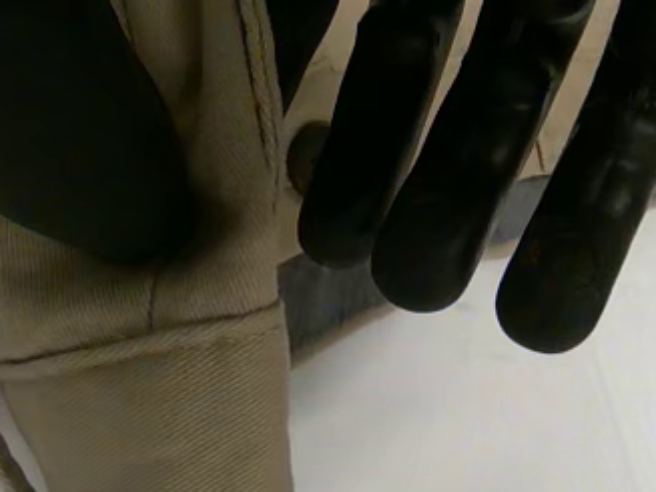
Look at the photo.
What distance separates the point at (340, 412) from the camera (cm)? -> 20.2
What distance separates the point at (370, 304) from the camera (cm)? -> 21.5
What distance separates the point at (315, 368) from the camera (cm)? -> 20.1
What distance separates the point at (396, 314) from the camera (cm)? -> 22.0
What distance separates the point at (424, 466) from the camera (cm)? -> 21.3
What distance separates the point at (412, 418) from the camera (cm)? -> 21.4
